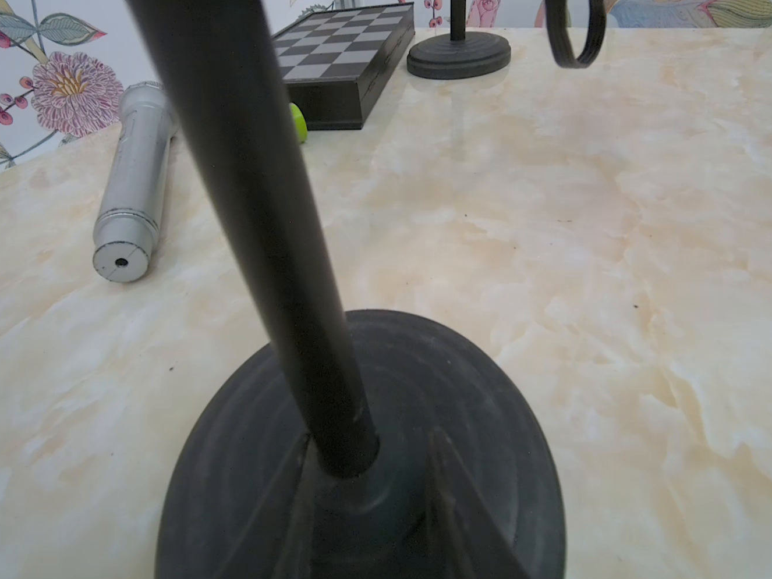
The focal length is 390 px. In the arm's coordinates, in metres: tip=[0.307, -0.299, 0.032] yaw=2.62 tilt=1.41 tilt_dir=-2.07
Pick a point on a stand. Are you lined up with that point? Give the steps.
Stand: pixel (454, 56)
Going straight down, the gripper lands at: (373, 454)
Error right in the image ≈ 0.082 m
Error up in the image ≈ 0.384 m
Image right, in the arm's axes = (cos(yaw), sin(yaw)) = (cos(2.62), sin(2.62)) = (-0.867, 0.498)
Image up, in the arm's axes = (-sin(yaw), cos(yaw)) = (-0.498, -0.867)
Move = error right · image right + error up · image up = 0.082 · (-0.867, 0.498) + 0.384 · (-0.498, -0.867) = (-0.262, -0.292) m
Goal = tip + move = (0.307, -0.299) + (-0.262, -0.292) = (0.045, -0.591) m
Distance to move = √((-0.262)² + (-0.292)²) = 0.392 m
Lined up (within 0.02 m)? 0.392 ≥ 0.02, so no
